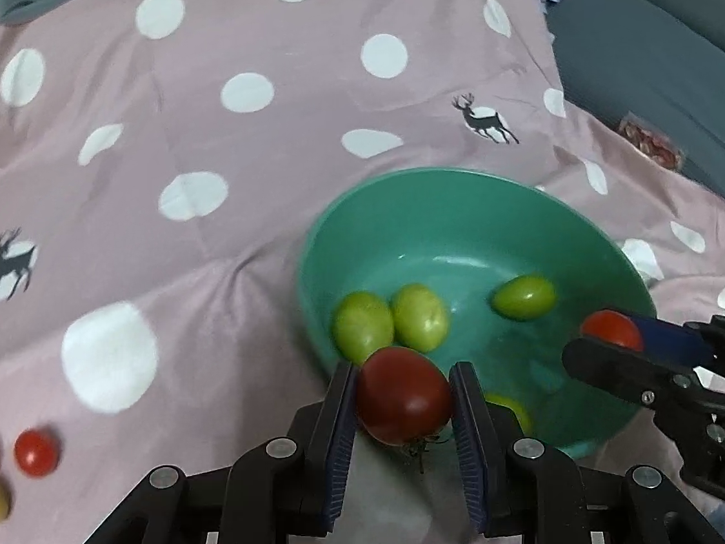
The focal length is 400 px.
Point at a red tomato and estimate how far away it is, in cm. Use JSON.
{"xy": [402, 393], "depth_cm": 10.4}
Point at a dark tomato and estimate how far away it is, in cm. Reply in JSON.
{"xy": [610, 326], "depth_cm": 14.8}
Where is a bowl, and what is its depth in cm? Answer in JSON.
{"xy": [460, 233], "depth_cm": 29.9}
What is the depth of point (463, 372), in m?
0.11
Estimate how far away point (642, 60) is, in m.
0.57
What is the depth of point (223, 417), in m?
0.19
